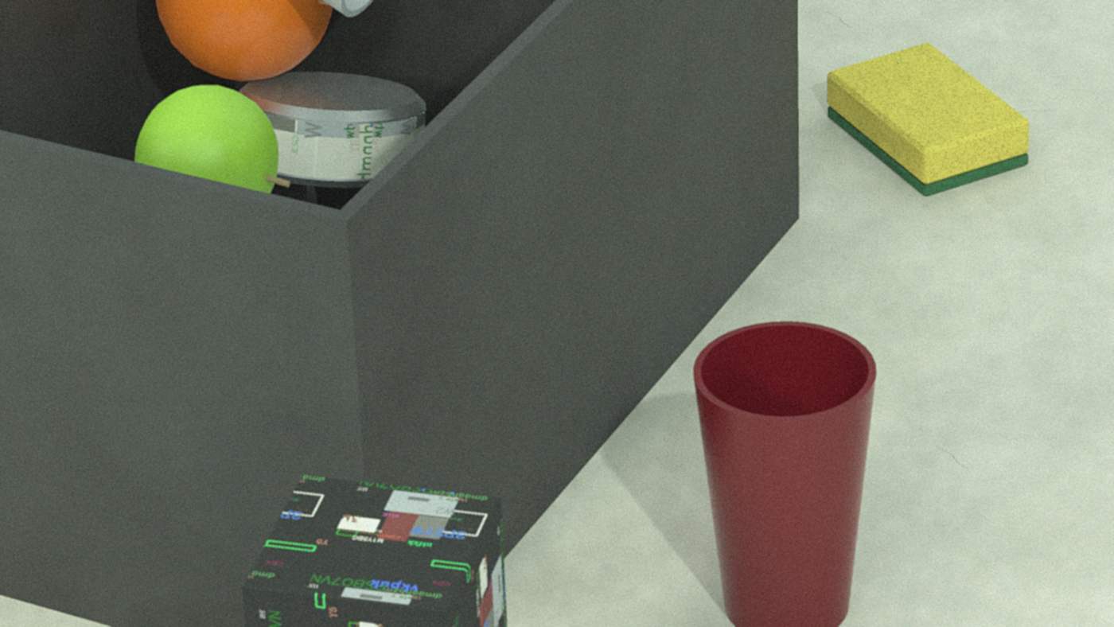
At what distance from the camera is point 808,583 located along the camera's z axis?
1.78 m

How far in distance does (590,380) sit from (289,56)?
238 mm

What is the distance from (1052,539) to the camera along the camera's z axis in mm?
1853

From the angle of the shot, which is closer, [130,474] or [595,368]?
[130,474]

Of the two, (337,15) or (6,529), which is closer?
(6,529)

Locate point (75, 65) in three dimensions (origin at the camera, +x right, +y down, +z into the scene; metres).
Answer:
(-0.217, -0.111, 2.042)

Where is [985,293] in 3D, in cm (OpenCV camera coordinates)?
(19.0, -0.9, 201.4)

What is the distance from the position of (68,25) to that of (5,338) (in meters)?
0.29

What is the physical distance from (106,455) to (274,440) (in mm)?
83

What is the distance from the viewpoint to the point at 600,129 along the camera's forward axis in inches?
72.75

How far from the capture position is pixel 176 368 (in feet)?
5.69

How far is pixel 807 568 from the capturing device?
177.7 centimetres

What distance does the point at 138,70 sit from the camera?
209.4 cm

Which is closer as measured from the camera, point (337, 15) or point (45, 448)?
point (45, 448)

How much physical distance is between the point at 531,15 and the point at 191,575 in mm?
399

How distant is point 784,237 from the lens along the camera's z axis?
2.06 meters

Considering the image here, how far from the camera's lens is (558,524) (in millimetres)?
1874
